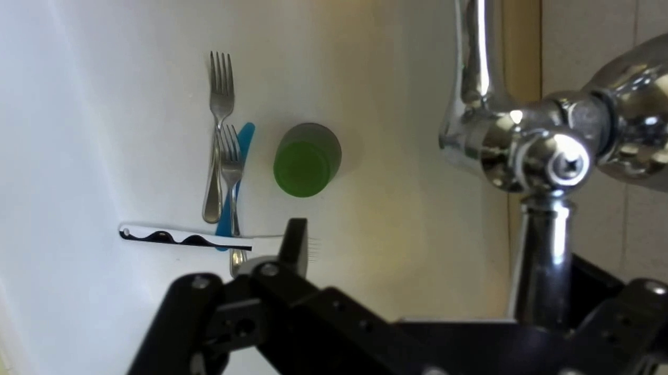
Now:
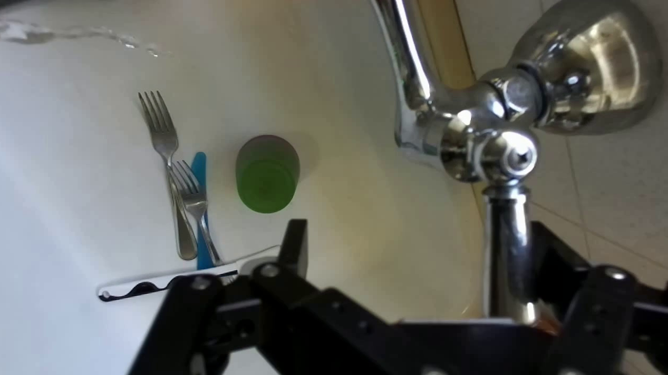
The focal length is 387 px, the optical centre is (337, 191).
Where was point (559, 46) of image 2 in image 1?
[645, 81]
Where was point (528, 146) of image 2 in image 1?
[580, 154]
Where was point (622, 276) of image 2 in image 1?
on the gripper
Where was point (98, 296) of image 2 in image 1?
[119, 231]
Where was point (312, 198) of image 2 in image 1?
[343, 196]
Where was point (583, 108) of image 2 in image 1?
[654, 155]
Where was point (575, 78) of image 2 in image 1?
[654, 119]
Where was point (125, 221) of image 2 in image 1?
[163, 168]
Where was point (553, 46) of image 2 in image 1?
[638, 80]
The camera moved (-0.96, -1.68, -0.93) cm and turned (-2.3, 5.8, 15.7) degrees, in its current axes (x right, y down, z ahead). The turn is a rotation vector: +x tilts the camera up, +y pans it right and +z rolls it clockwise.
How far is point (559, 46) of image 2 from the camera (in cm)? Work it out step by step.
Same point in image 1: (645, 81)
Lens distortion: small
Without the rotation = (645, 81) rotated by (2.3, -5.8, -15.7) degrees = (550, 2)
Disparity in y = 2 - 46 = -44 px
Pixels from centre = 2 - 191 = -189 px
Depth = (focal length * move down - pixels from centre * move ahead) / disparity = (387 * (-1.68) - (-189) * (-0.93)) / (-44) = (-650.16 - 175.77) / (-44) = -825.93 / (-44) = 18.8 cm
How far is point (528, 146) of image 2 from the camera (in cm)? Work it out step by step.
Same point in image 1: (580, 154)
Lens distortion: small
Without the rotation = (580, 154) rotated by (2.3, -5.8, -15.7) degrees = (511, 84)
Disparity in y = 84 - 146 = -62 px
Pixels from centre = 84 - 191 = -107 px
Depth = (focal length * move down - pixels from centre * move ahead) / disparity = (387 * (-1.68) - (-107) * (-0.93)) / (-62) = (-650.16 - 99.51) / (-62) = -749.67 / (-62) = 12.1 cm
